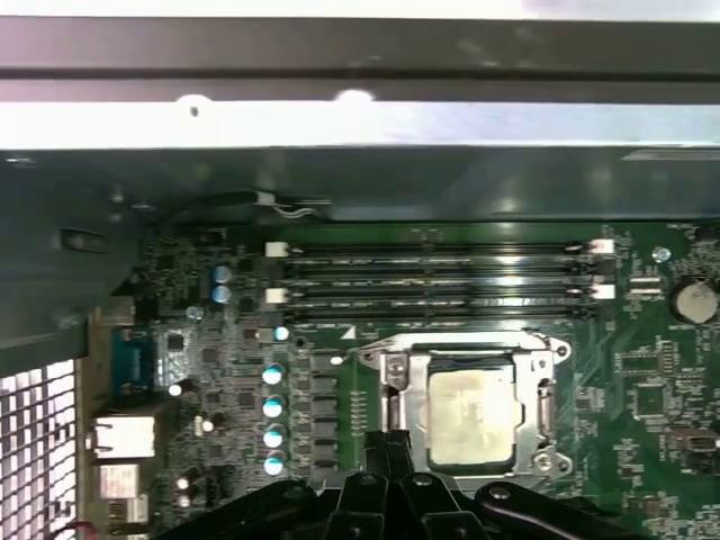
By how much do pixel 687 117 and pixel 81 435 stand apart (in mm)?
212

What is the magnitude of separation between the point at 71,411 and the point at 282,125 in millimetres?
164

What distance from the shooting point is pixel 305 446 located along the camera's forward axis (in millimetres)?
212

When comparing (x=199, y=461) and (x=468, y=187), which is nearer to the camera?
(x=468, y=187)

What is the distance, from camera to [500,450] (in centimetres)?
20.9

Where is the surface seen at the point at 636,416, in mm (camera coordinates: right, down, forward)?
(138, 70, 220)

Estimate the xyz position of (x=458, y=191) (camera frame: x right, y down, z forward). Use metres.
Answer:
(0.036, -0.030, 0.160)

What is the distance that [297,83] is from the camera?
0.065 meters

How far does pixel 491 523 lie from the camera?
0.104 m

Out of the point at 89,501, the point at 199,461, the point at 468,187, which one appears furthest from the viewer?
the point at 199,461

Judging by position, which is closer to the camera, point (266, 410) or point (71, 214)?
point (71, 214)

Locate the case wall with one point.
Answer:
(360,169)

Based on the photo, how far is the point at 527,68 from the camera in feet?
0.213

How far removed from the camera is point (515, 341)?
0.215 meters

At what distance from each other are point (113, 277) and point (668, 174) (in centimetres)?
18.4

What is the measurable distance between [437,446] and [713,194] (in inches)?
6.03

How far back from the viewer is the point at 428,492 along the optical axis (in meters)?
0.105

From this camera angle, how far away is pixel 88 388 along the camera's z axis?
0.179 meters
